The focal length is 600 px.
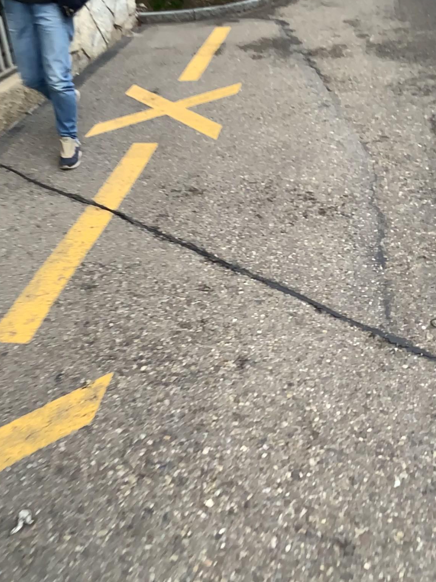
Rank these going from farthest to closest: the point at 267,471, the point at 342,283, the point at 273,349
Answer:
the point at 342,283 → the point at 273,349 → the point at 267,471

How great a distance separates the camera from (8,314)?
6.94 feet

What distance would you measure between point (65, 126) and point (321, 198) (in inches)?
55.7

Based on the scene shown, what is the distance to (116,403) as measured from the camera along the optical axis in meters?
1.74

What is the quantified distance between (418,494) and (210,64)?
3942 mm

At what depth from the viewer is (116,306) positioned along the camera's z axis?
213cm

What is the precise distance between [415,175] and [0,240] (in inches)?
76.6

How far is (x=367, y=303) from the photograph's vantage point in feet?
6.87

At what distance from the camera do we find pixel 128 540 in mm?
1384

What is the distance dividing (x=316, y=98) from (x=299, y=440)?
2.86 meters

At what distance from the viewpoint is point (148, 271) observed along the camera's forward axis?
2.30 meters

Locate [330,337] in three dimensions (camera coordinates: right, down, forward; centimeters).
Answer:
(36, 15, 195)

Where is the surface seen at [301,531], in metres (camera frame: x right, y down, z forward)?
(0.19, 0.55, 1.38)

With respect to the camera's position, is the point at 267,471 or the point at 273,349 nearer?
the point at 267,471

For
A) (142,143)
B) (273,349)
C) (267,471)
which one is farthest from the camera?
(142,143)

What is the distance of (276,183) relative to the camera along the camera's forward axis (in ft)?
9.52

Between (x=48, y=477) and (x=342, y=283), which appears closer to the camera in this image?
(x=48, y=477)

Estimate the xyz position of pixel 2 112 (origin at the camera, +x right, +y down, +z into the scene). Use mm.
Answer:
(-1355, -1123, 3729)

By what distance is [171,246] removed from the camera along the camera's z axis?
2455 mm

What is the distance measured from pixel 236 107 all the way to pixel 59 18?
1.27 metres

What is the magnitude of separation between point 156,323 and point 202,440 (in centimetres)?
54

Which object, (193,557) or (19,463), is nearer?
(193,557)

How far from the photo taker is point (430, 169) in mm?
2931
